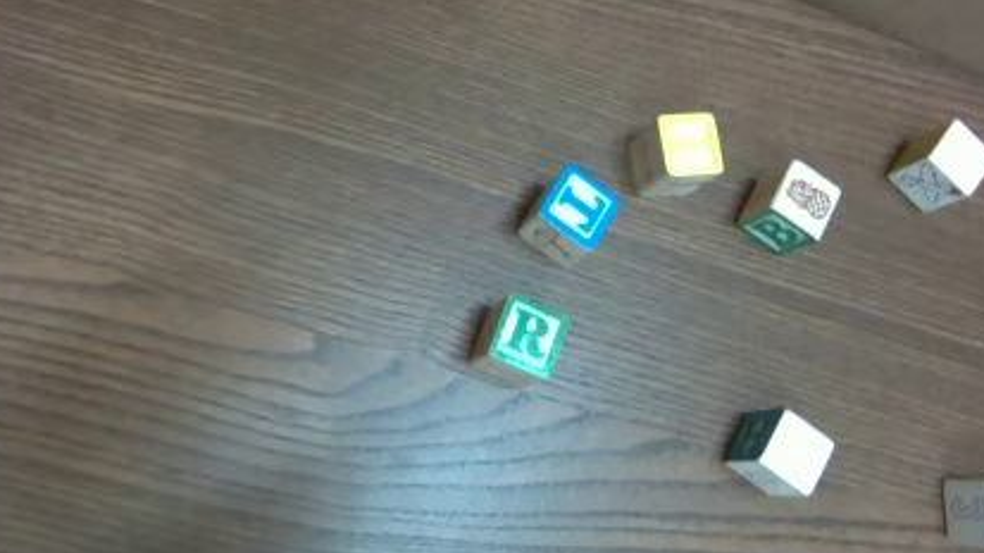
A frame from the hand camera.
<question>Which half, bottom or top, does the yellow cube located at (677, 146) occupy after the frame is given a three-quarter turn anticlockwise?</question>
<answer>bottom</answer>
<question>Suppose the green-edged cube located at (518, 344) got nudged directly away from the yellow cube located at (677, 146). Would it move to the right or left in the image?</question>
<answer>left</answer>
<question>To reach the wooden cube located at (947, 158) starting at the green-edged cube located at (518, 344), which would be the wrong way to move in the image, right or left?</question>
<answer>left</answer>
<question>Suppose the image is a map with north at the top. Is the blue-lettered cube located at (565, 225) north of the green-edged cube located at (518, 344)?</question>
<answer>yes</answer>
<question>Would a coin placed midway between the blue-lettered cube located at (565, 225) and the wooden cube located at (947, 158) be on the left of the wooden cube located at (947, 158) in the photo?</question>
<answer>yes</answer>
